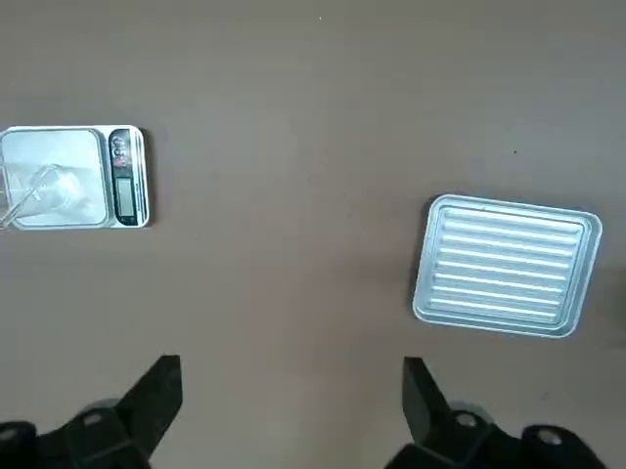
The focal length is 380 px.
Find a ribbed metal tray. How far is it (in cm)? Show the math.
Pixel: (505, 266)
Edges: (421, 255), (589, 278)
Apparent span = √((589 - 421)² + (278 - 255)²) = 170 px
Physical span ≈ 25.7 cm
Distance from the camera = focal length × physical span / apparent span = 380 × 25.7 / 170 = 57.4 cm
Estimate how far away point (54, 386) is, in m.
0.637
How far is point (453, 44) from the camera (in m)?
0.523
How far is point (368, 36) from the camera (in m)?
0.524
